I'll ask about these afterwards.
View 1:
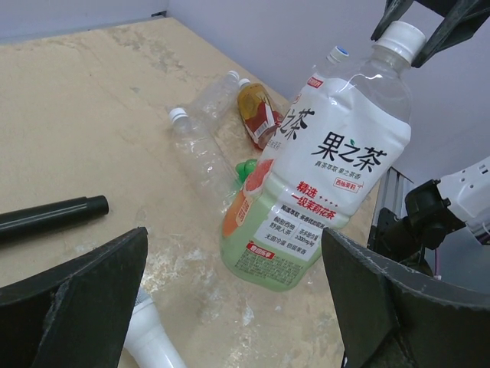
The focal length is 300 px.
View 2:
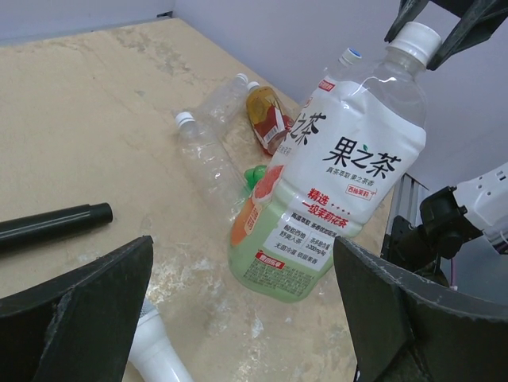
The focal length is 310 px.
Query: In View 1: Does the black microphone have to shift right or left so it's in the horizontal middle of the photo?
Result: Right.
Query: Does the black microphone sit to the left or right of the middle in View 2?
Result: Left.
